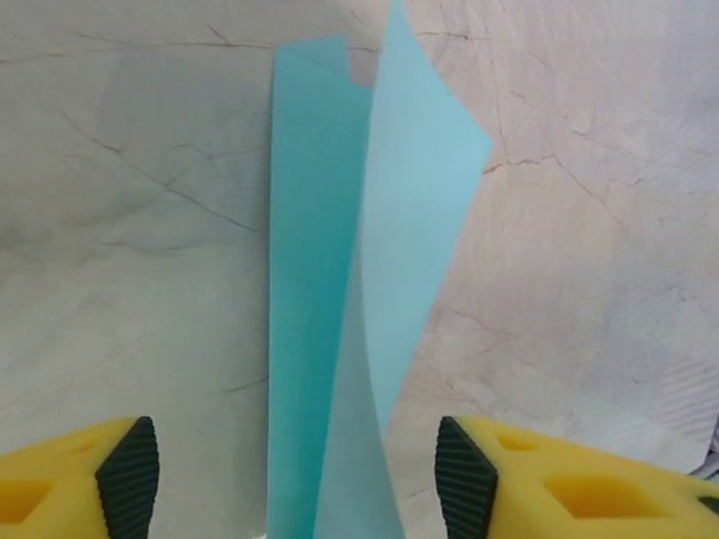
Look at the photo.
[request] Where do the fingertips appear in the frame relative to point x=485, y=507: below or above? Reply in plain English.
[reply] The fingertips appear above point x=485, y=507 in the frame.
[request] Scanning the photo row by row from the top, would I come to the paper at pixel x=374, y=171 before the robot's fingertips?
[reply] Yes.
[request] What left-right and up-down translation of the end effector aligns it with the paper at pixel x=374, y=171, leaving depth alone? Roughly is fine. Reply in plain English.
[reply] Shift 3cm right and 1cm up.
